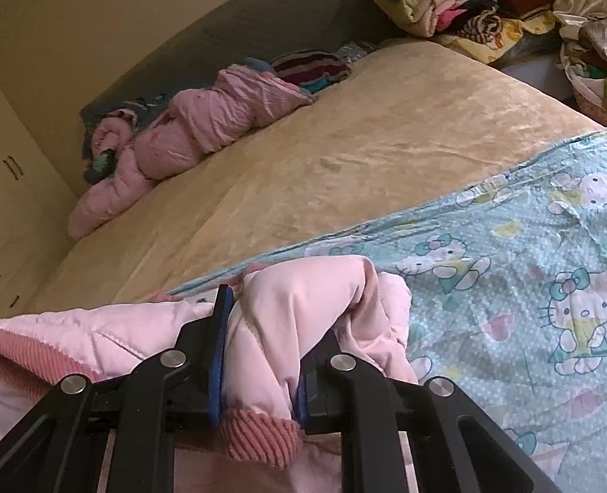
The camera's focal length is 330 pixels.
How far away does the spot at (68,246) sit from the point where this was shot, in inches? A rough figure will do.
The depth of the spot at (68,246) is 87 in.
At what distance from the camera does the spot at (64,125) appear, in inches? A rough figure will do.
The spot at (64,125) has a depth from the camera of 77 in.
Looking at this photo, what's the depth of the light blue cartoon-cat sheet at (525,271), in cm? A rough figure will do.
The range from the camera to the light blue cartoon-cat sheet at (525,271) is 29 cm.
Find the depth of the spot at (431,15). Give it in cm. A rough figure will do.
In camera coordinates, the spot at (431,15) has a depth of 102 cm.
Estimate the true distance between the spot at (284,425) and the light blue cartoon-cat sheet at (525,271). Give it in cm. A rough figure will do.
Measured in 3D, the distance from the spot at (284,425) to the light blue cartoon-cat sheet at (525,271) is 32 cm.
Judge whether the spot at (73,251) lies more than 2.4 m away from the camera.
Nope
